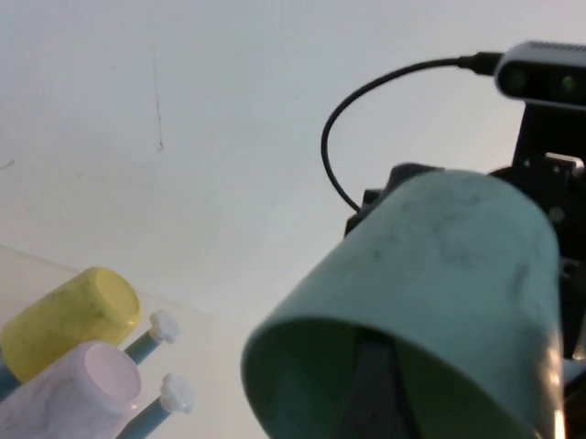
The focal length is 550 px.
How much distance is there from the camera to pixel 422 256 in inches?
4.97

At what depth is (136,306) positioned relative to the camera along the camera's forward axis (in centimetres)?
44.7

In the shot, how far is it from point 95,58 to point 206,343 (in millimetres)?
476

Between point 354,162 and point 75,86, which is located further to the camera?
point 354,162

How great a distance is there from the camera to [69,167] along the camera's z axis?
59.1cm

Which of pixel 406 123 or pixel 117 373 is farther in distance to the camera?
pixel 406 123

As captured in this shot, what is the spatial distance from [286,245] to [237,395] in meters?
0.233

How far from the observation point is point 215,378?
796mm

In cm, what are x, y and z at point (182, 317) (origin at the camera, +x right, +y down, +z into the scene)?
(-16.3, 13.9, 84.6)

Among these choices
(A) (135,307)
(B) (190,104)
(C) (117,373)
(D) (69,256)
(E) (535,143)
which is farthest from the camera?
(D) (69,256)

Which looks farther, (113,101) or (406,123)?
(406,123)

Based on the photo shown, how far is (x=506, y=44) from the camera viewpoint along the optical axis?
70.1 centimetres

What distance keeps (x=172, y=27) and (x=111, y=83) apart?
3.19 inches

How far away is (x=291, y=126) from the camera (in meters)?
0.672

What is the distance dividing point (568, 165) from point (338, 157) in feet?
1.496

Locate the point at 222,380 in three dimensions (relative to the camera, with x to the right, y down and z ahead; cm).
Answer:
(-9.8, 22.4, 80.8)

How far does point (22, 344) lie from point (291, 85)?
1.248ft

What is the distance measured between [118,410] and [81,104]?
31.8 cm

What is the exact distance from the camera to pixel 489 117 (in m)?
0.752

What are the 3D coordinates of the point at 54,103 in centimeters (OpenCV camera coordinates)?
(-22.3, -11.7, 52.9)

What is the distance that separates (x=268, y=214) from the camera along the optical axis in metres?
0.780

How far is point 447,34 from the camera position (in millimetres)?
651

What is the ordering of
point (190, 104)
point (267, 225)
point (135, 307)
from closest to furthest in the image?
point (135, 307) < point (190, 104) < point (267, 225)
